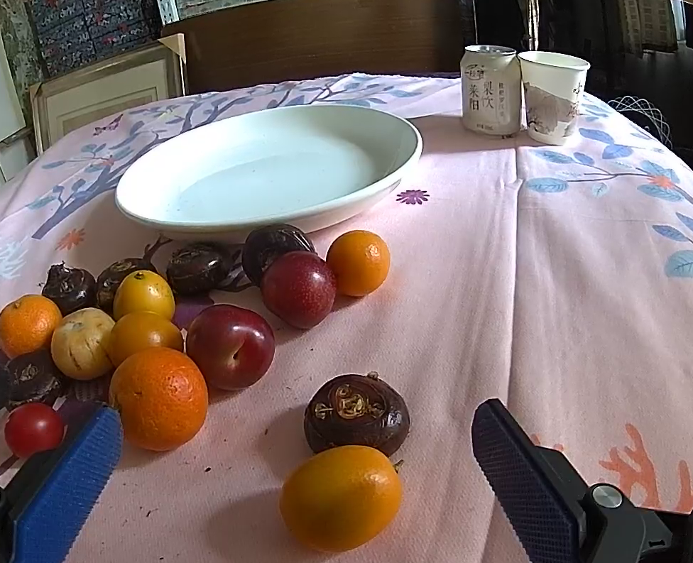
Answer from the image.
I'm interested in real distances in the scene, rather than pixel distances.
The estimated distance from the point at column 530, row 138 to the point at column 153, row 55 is 1178 mm.
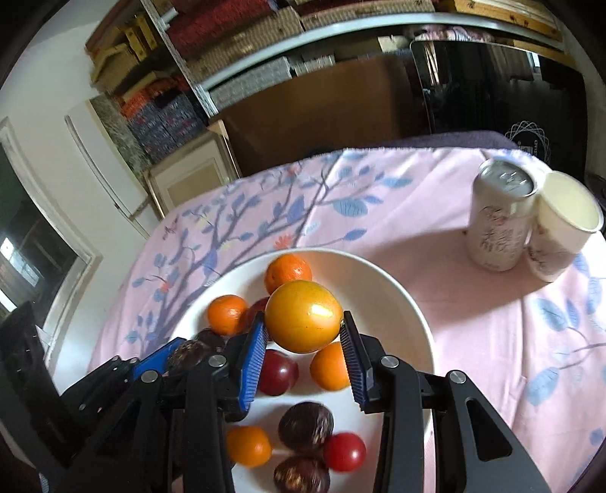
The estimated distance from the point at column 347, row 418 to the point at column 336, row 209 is 243 mm.
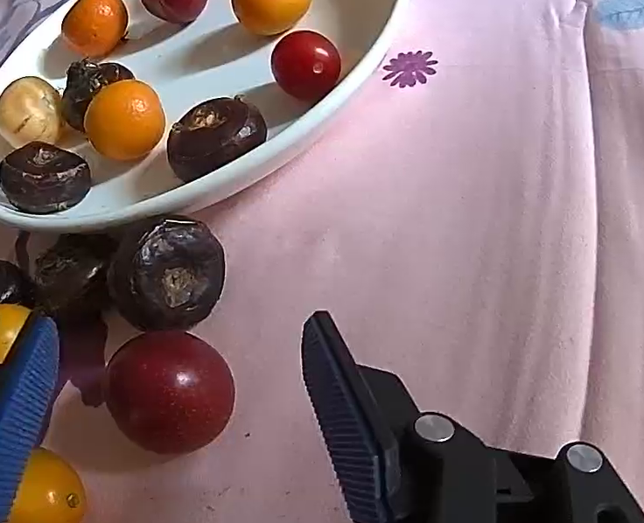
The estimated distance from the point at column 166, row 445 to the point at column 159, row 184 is 115 mm.
